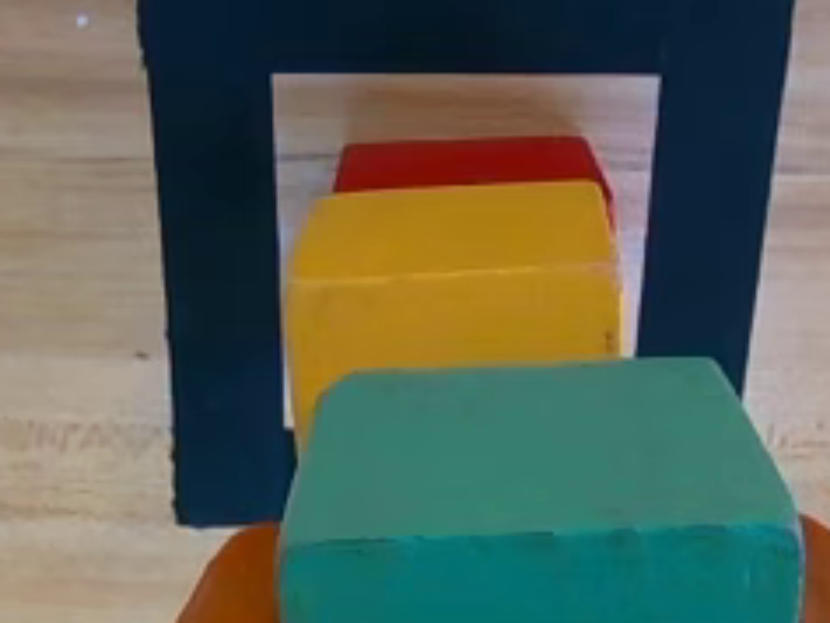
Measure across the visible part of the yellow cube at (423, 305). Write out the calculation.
Actual size ≈ 3.8 cm
Edge pixels: (284, 318), (619, 287)
Size in pixels = √((619 − 284)² + (318 − 287)²) = 336 px
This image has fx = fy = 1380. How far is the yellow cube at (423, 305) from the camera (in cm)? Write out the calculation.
Distance from the camera = focal length × actual size / size in pixels = 1380 × 3.8 / 336 = 15.6 cm
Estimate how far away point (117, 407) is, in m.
0.246
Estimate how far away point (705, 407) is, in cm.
12.5
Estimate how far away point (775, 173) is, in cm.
22.7
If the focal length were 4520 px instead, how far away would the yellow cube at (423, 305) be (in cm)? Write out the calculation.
Distance from the camera = focal length × actual size / size in pixels = 4520 × 3.8 / 336 = 51.1 cm
